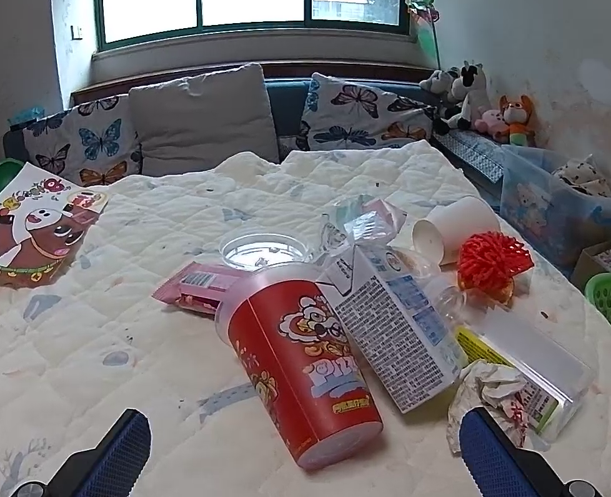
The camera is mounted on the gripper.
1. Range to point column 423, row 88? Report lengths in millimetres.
Point column 423, row 88 sits about 1765 millimetres away.
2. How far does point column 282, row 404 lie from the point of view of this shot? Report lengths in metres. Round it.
Its depth is about 0.20 metres.
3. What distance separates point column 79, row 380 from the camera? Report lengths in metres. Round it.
Its depth is about 0.27 metres.
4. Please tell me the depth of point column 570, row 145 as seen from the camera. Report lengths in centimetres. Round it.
Depth: 117 centimetres.
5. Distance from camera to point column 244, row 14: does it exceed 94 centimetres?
yes
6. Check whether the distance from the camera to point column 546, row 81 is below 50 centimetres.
no
